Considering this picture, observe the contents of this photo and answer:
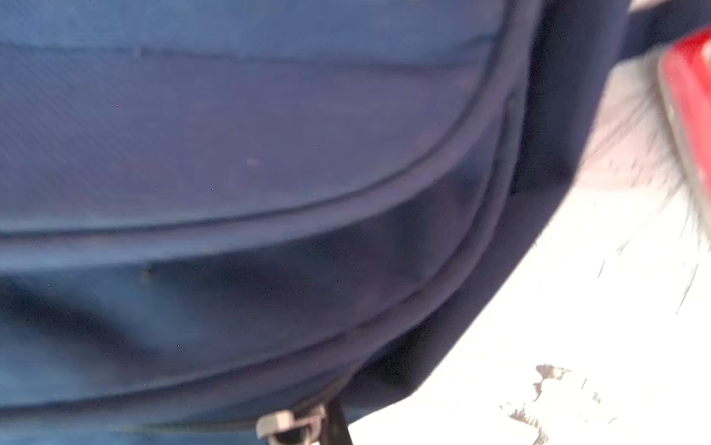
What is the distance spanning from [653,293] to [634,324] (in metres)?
0.018

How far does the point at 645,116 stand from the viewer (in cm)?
20.1

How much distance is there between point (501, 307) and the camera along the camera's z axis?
206 millimetres

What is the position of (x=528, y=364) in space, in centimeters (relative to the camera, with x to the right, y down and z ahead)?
(9.0, 7.0, 21.3)

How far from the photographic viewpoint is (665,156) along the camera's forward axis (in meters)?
0.205

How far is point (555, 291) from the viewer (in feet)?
0.684

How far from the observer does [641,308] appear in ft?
0.709

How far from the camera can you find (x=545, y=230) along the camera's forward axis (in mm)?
203

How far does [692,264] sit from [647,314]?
33mm

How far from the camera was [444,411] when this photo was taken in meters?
0.211

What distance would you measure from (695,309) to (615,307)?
41 mm

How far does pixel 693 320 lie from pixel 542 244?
0.091 meters

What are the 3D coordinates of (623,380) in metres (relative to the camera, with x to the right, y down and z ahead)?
(0.141, 0.079, 0.221)

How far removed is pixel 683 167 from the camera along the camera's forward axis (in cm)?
20.8

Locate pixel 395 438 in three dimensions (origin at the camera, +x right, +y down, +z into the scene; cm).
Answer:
(2.0, 11.0, 20.9)

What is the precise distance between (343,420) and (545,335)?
0.541 ft

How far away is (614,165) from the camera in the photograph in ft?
0.664

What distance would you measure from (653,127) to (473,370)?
0.146 metres
